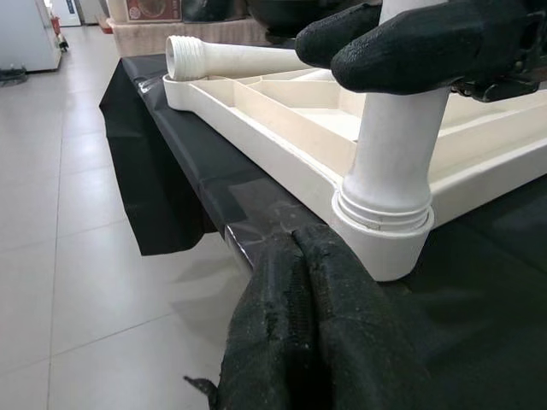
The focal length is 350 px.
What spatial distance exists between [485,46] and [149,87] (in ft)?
1.448

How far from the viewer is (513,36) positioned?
0.385ft

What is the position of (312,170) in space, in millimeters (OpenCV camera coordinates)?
(22, -22, 224)

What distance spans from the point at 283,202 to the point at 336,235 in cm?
16.5

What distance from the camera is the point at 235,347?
2.52 inches

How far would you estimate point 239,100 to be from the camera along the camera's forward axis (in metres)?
0.365

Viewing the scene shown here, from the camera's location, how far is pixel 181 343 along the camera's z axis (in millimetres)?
828

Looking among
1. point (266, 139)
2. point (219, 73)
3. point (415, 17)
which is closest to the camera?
point (415, 17)

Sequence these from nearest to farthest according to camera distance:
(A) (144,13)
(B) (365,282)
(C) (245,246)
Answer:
(B) (365,282) < (C) (245,246) < (A) (144,13)

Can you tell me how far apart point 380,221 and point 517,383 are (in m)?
0.085

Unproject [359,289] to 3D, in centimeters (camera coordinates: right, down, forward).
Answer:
(1.5, 1.6, 6.6)

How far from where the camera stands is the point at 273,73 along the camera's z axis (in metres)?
0.427

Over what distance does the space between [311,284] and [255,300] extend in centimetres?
1.2

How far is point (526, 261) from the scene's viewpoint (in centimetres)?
19.9

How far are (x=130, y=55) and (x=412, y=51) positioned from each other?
1085 millimetres

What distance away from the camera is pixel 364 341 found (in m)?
0.057

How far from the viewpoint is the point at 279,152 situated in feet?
0.838

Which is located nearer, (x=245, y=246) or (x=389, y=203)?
(x=389, y=203)

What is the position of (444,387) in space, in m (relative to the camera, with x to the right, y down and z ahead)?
(0.068, 0.074, 0.141)

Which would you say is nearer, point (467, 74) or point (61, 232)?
point (467, 74)

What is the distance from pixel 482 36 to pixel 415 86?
0.080 ft

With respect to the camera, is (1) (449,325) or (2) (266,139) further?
(2) (266,139)

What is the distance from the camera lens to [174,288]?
94.0 cm
